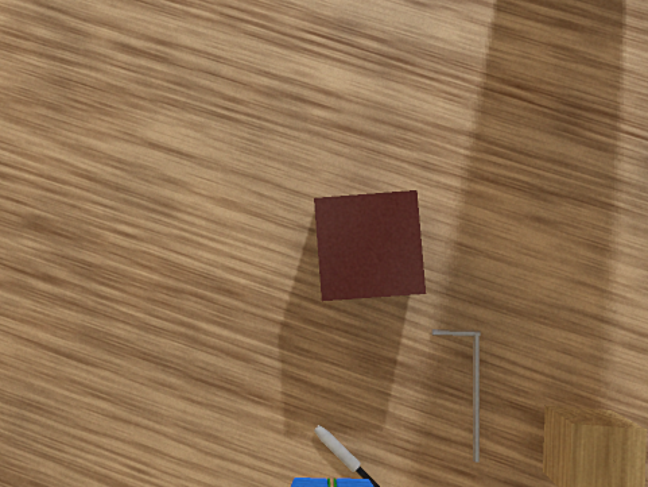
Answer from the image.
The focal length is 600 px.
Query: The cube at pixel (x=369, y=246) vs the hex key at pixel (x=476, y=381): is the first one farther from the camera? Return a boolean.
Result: false
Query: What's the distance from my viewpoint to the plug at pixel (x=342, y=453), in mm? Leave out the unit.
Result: 363
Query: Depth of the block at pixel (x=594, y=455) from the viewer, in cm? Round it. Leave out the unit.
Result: 33
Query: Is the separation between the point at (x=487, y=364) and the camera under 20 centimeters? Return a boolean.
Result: false
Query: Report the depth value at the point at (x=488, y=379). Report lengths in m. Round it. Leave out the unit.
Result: 0.37
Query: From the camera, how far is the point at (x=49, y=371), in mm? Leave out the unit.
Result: 371
